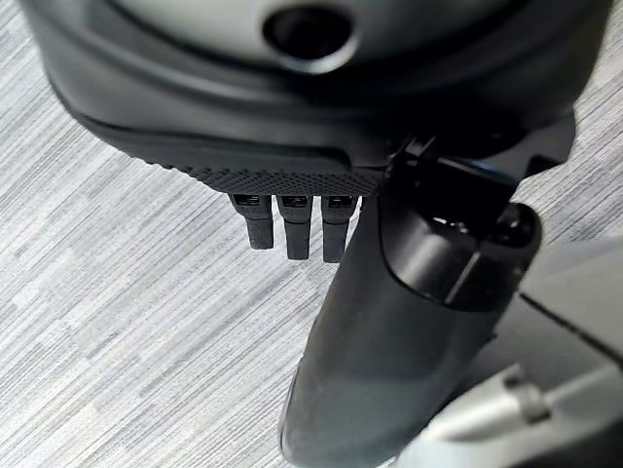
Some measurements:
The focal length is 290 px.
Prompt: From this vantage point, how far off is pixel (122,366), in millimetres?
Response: 602 mm.

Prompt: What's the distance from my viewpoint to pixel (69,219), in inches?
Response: 23.6 in.

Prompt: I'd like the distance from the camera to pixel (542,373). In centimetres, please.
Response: 8.6 cm.

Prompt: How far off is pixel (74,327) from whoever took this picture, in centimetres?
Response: 60.7 cm.

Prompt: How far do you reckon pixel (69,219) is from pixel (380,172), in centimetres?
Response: 75.0 cm.

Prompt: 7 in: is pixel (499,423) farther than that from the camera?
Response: No.

